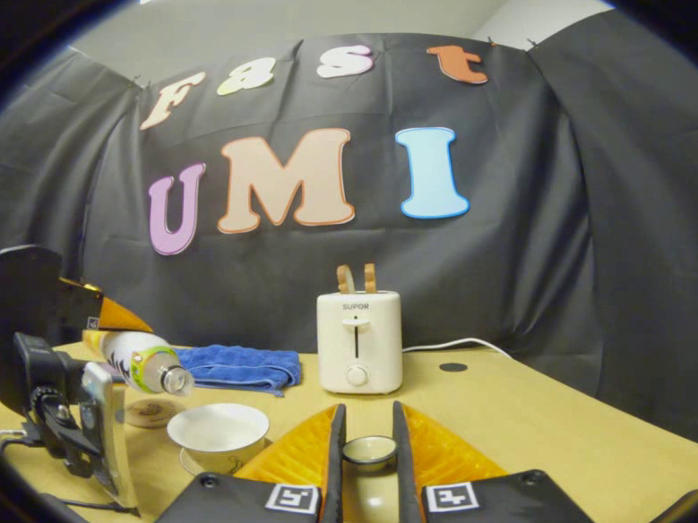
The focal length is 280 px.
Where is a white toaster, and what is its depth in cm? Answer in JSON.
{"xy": [358, 341], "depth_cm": 42.6}
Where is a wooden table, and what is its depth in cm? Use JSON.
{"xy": [559, 437], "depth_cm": 23.3}
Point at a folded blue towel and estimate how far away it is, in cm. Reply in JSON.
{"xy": [241, 366], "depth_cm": 47.5}
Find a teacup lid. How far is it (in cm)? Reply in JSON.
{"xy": [370, 452], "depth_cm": 11.0}
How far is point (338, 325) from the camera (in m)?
0.430
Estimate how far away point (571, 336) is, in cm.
68.9
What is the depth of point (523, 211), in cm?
68.5
